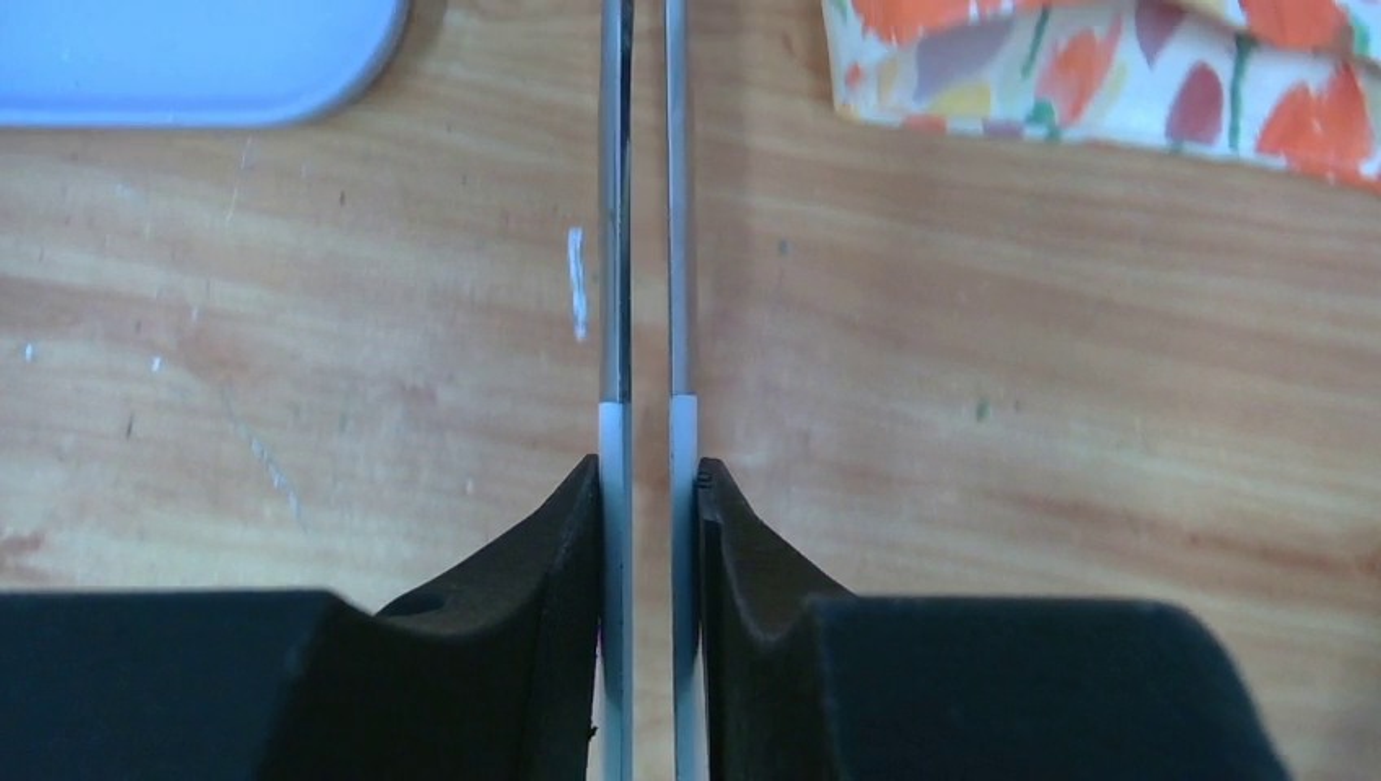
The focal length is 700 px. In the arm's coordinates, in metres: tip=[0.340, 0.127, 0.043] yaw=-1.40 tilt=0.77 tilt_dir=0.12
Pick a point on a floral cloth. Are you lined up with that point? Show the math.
Floral cloth: at (1240, 80)
Going straight down, the gripper lands at: (655, 453)
Error right in the image ≈ 0.137 m
Error up in the image ≈ 0.090 m
Image right, in the arm's axes = (cos(yaw), sin(yaw)) = (cos(-1.40), sin(-1.40)) = (0.170, -0.985)
Image up, in the arm's axes = (-sin(yaw), cos(yaw)) = (0.985, 0.170)
Move = error right × image right + error up × image up = 0.137 × (0.170, -0.985) + 0.090 × (0.985, 0.170) = (0.112, -0.120) m
Goal = tip + move = (0.340, 0.127) + (0.112, -0.120) = (0.452, 0.007) m
Length of the move = √(0.112² + (-0.120)²) = 0.164 m
Lined up (within 0.02 m)? 0.164 ≥ 0.02, so no
